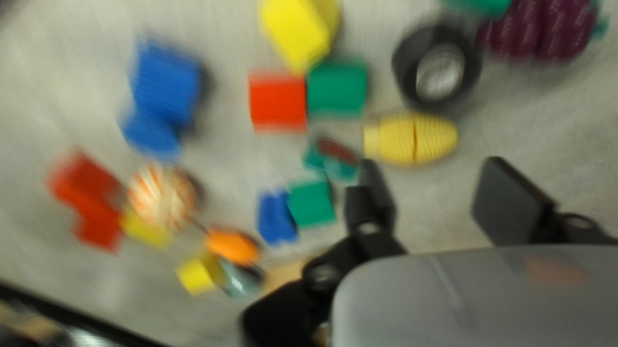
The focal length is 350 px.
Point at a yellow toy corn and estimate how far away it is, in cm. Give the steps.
Location: (425, 138)
Opposite edges: (362, 134), (456, 145)
Size in the image = √((456 − 362)² + (145 − 134)²) = 95 px
True size ≈ 7.7 cm
Distance from the camera = focal length × true size / size in the image = 350 × 7.7 / 95 = 28.4 cm
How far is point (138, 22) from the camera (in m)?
0.240
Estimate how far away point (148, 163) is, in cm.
34.1
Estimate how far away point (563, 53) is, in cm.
21.5
